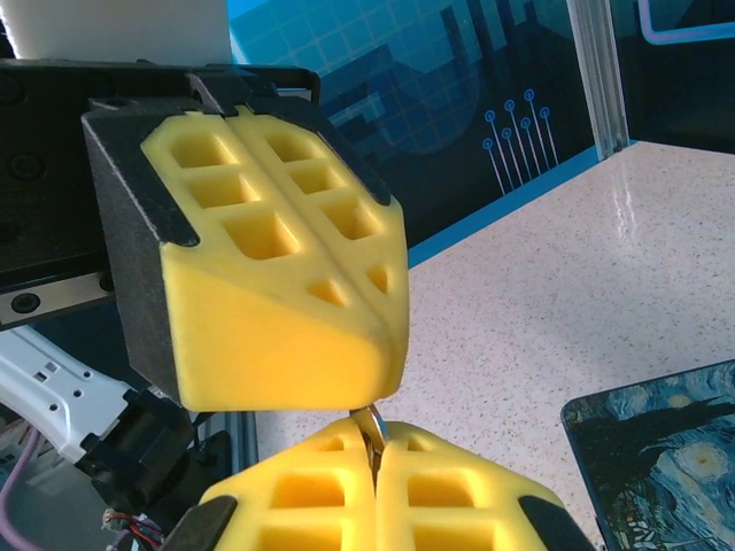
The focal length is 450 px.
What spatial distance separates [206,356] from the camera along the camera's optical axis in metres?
0.073

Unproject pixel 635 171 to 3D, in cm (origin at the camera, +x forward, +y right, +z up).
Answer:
(65.1, 38.9, 15.9)

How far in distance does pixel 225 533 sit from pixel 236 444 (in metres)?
0.517

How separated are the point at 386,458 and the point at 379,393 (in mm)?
11

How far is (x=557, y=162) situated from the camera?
0.791 metres

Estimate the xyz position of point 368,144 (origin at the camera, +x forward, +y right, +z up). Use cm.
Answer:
(69.0, -0.2, 20.9)

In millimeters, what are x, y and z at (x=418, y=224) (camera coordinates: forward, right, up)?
(766, 84, 95)

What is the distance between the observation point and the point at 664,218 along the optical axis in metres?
0.536

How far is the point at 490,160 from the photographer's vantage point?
2.475ft

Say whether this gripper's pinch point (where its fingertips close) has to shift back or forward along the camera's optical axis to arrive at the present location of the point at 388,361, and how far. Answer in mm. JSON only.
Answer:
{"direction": "back", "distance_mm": 21}

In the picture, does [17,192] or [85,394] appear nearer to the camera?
[17,192]

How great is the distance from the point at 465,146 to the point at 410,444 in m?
0.714

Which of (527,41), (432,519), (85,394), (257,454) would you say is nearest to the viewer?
(432,519)

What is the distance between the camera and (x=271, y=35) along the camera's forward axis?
0.598 metres

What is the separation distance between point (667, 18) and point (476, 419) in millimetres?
598

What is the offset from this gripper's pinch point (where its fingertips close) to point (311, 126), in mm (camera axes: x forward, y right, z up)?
(10, -15, 70)

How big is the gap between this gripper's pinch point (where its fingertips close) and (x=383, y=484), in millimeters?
27

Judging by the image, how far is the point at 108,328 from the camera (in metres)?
0.678

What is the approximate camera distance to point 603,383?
0.390 m

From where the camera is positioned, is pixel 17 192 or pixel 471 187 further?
pixel 471 187

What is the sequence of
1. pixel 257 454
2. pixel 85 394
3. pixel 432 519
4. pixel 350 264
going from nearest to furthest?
pixel 432 519 < pixel 350 264 < pixel 85 394 < pixel 257 454

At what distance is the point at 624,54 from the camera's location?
0.692 metres

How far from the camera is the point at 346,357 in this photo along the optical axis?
7.1 cm

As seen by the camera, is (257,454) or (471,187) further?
(471,187)

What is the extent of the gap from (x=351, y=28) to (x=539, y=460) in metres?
0.584

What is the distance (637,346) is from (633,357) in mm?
15

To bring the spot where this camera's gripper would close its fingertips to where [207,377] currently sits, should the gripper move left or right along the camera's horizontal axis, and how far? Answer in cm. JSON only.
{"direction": "left", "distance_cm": 2.9}
